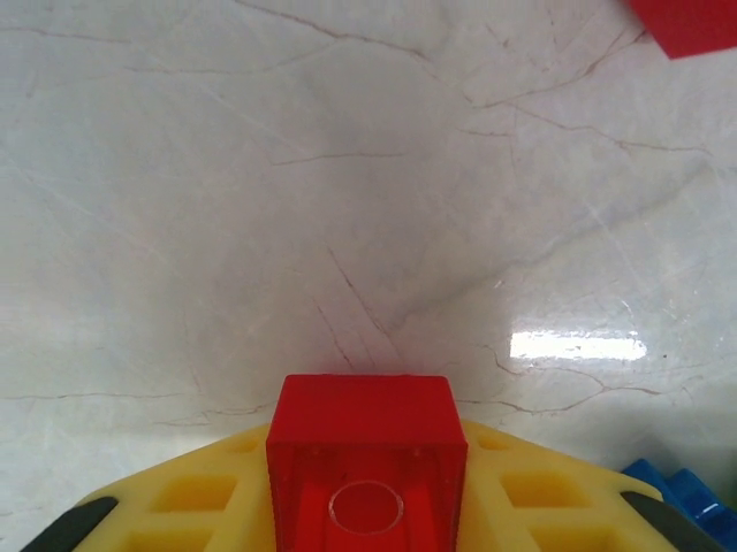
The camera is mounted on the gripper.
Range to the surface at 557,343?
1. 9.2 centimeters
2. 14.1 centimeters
1
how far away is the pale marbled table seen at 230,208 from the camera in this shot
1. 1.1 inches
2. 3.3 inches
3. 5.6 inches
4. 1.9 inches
2
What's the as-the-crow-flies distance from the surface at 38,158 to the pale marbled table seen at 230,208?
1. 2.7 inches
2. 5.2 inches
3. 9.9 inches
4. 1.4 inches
4
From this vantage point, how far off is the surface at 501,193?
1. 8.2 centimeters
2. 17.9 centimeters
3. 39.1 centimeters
1
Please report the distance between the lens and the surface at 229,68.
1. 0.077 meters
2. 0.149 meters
1
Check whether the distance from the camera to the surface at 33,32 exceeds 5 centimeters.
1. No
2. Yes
2
